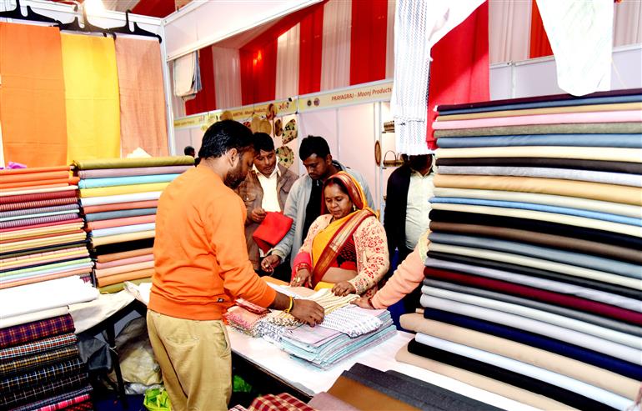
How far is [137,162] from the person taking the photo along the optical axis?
8.65 ft

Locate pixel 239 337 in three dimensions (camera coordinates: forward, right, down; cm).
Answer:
(201, -39, 63)

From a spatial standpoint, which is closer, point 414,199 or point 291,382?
point 291,382

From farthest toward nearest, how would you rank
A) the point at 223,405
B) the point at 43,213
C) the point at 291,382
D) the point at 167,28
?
1. the point at 167,28
2. the point at 43,213
3. the point at 223,405
4. the point at 291,382

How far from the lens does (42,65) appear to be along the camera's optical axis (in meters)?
2.87

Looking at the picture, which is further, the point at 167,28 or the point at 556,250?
the point at 167,28

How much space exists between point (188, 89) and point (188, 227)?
2.94 metres

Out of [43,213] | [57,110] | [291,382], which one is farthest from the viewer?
[57,110]

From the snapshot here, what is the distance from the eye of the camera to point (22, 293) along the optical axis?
5.38 feet

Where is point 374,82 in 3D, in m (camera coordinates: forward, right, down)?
(6.24, 0.80, -1.84)

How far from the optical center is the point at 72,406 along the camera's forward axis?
156cm

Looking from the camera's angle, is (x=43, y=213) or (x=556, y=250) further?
(x=43, y=213)

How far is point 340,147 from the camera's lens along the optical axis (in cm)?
723

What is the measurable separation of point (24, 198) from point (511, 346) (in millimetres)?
2541

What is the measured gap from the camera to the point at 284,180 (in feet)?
12.9

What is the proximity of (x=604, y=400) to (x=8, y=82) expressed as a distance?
3.53 meters

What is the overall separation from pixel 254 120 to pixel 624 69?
6.73 m

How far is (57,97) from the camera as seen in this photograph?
9.62ft

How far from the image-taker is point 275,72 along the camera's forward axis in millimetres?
9836

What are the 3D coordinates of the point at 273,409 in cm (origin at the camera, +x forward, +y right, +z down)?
(103, -12, 50)

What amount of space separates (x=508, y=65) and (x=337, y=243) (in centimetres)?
351

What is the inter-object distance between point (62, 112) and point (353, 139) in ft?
15.3

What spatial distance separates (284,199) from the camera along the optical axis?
388 centimetres
